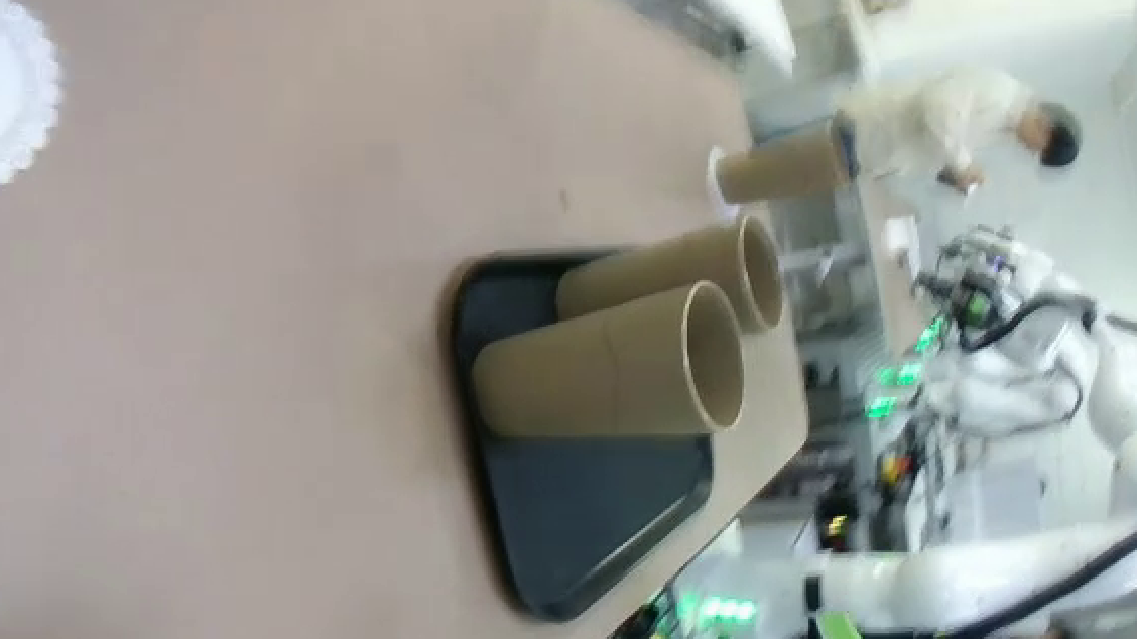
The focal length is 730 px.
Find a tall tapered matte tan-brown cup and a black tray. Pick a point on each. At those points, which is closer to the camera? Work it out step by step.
Tall tapered matte tan-brown cup: pixel (648, 367), depth ≈ 38.4 cm
Black tray: pixel (575, 508), depth ≈ 54.2 cm
Comparison: 38.4 < 54.2
Closer to the camera: tall tapered matte tan-brown cup
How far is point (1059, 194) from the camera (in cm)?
468.9
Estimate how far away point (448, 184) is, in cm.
46.7
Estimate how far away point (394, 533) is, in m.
0.39
